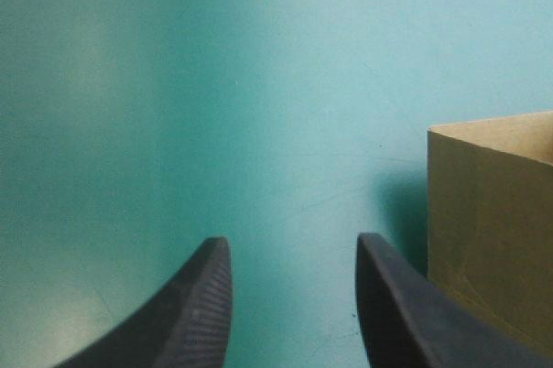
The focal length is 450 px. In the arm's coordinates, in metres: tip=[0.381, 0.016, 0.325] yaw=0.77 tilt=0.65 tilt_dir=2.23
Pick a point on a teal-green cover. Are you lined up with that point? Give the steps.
Teal-green cover: pixel (275, 89)
Spot straight below the gripper: (268, 277)
Offset right in the picture ≈ 0.009 m
Offset up in the picture ≈ 0.163 m
Picture right, in the arm's axes = (cos(yaw), sin(yaw)) = (cos(0.77), sin(0.77)) = (0.718, 0.696)
Picture up, in the arm's axes = (-sin(yaw), cos(yaw)) = (-0.696, 0.718)
Move = offset right × picture right + offset up × picture up = 0.009 × (0.718, 0.696) + 0.163 × (-0.696, 0.718) = (-0.107, 0.123) m
Goal = tip + move = (0.381, 0.016) + (-0.107, 0.123) = (0.274, 0.139) m
Distance to move = √((-0.107)² + 0.123²) = 0.163 m
Lined up (within 0.02 m)? 0.163 ≥ 0.02, so no
